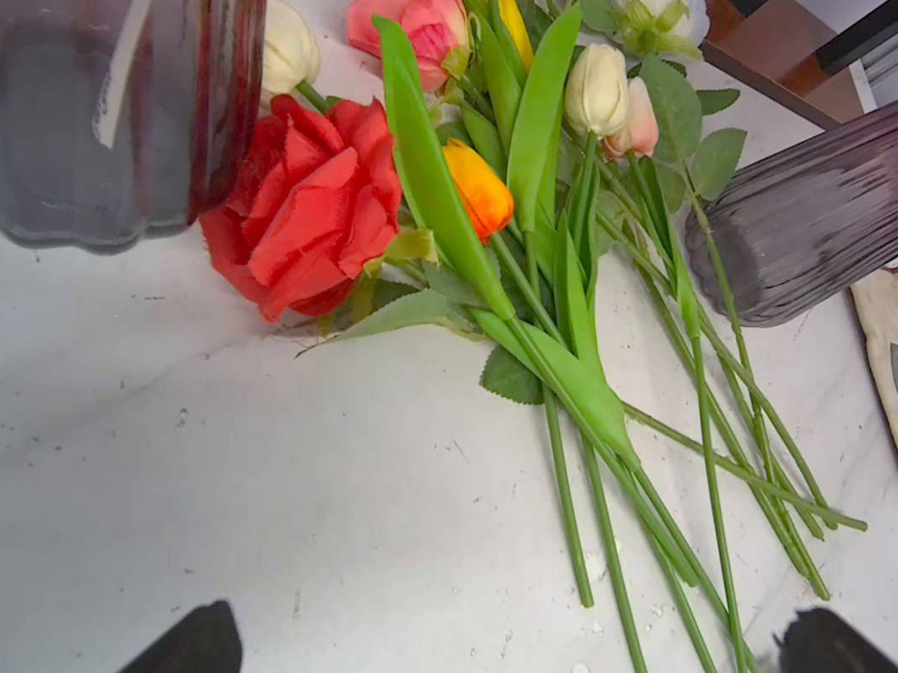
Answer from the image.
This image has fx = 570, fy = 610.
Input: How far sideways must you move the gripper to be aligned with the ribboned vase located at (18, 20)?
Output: left by 0.100 metres
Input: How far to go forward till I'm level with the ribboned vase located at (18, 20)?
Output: about 0.065 metres
